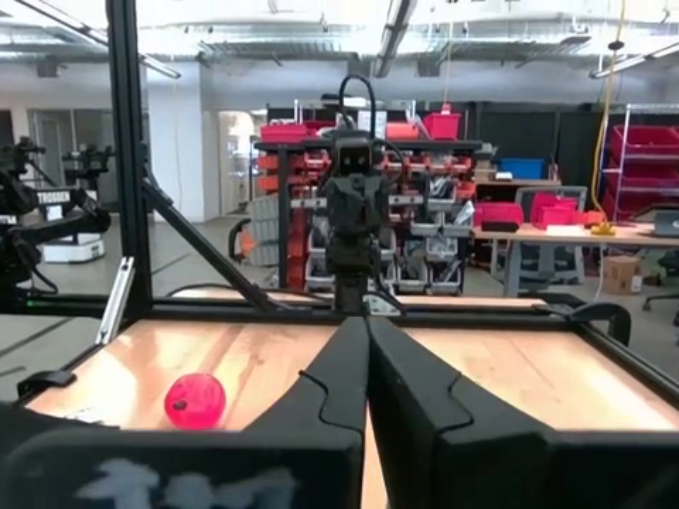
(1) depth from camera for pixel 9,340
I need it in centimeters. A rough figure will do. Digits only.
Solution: 276
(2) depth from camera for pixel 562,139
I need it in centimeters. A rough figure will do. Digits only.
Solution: 421
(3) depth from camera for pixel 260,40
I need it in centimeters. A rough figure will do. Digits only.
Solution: 483
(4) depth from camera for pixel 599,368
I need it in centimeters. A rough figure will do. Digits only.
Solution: 62
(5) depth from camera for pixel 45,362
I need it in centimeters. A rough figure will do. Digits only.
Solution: 250
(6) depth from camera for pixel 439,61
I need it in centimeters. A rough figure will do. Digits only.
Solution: 486
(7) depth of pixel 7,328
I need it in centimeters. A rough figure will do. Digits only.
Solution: 294
